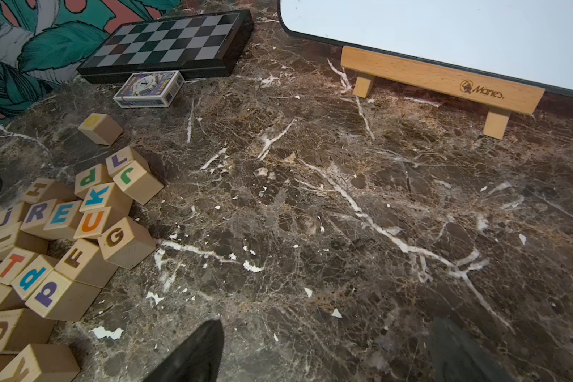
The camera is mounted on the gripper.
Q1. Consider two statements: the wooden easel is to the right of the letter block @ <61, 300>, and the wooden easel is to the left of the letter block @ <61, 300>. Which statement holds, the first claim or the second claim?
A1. the first claim

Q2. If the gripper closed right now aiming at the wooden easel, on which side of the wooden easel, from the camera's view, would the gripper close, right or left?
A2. left

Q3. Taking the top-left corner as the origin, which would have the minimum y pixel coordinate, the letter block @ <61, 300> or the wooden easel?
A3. the wooden easel

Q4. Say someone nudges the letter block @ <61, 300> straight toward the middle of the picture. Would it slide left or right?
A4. right

